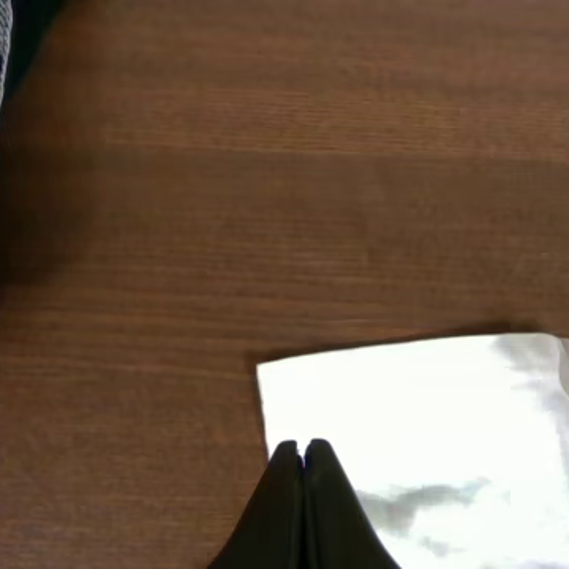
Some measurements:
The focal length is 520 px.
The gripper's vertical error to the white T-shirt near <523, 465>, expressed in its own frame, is 7.8 centimetres down.
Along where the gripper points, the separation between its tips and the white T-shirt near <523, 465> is 7.7 centimetres.
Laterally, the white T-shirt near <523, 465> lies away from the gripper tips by 8.4 centimetres right.
